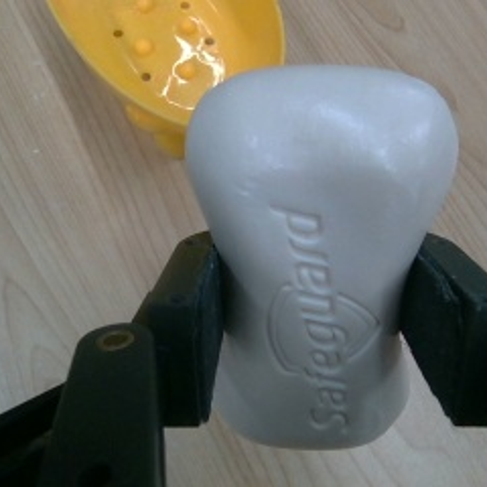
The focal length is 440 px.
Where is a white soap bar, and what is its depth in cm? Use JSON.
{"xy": [321, 147], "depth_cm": 7.6}
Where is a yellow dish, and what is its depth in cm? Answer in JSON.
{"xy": [163, 47], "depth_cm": 18.2}
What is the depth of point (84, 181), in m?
0.196
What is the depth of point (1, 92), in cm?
20.1
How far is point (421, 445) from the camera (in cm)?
18.7
